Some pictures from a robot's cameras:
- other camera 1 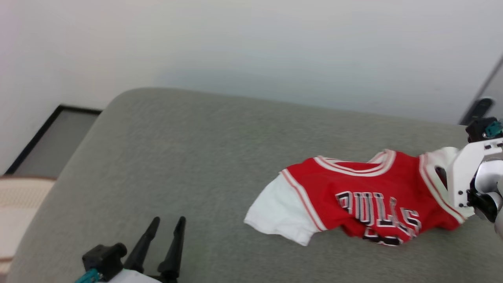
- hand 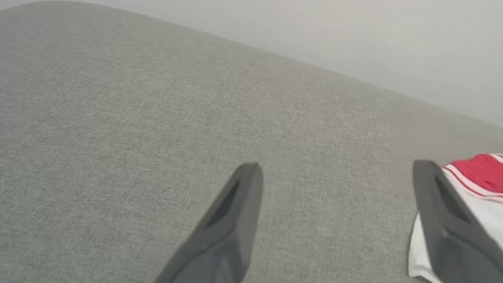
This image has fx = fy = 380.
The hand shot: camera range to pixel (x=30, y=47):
375 millimetres.
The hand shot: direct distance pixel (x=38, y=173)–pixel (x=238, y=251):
211 millimetres.
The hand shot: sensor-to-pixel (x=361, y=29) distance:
613 millimetres.
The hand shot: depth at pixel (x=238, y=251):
83 millimetres.
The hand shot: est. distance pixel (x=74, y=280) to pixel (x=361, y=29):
547 millimetres.
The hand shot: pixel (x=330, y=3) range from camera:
597 millimetres.
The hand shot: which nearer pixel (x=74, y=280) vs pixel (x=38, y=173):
Pixel (x=74, y=280).
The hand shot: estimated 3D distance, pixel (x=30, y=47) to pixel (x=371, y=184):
320 millimetres.
